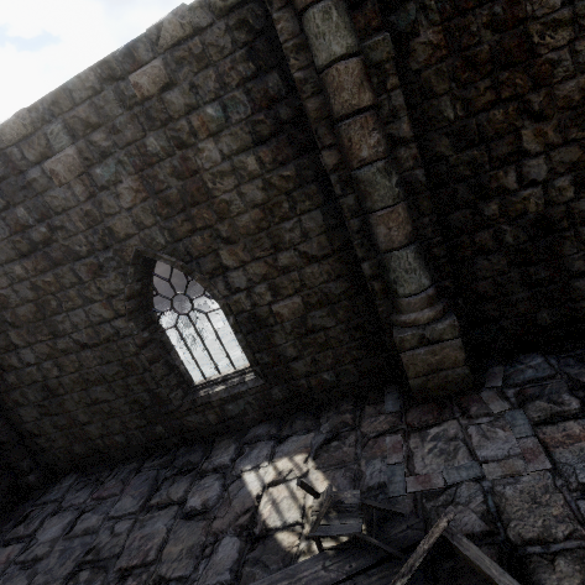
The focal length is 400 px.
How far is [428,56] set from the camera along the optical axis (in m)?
5.38

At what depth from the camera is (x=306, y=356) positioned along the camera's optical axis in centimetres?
749

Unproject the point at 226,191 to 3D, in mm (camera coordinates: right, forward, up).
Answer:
(-1050, 6478, 1644)

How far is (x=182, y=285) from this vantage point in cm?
3591

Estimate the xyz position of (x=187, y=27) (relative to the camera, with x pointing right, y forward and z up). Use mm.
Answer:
(-1457, 5619, 3698)

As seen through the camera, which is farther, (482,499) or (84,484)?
(84,484)

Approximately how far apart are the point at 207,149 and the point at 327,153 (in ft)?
6.34

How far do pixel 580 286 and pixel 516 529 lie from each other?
3.97 metres

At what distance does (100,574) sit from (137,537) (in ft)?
2.19

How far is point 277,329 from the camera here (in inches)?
289

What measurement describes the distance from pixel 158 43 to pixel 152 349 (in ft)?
17.2

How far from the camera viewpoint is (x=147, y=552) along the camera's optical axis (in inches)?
251

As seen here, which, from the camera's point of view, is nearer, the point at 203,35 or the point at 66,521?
the point at 203,35

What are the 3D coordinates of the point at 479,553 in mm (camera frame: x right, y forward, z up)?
(1809, 3736, -2522)

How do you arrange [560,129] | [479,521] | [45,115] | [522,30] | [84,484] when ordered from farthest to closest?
1. [84,484]
2. [45,115]
3. [560,129]
4. [522,30]
5. [479,521]

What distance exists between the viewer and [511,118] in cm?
547

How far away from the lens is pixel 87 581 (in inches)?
249

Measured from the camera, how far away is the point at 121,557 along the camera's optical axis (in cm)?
651

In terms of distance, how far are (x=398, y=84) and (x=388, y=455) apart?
528cm

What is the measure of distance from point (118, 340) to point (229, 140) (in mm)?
4489

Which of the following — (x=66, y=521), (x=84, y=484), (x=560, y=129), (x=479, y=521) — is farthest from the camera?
(x=84, y=484)

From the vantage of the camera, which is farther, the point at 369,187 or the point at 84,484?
the point at 84,484

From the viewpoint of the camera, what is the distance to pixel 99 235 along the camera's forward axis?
23.3 ft
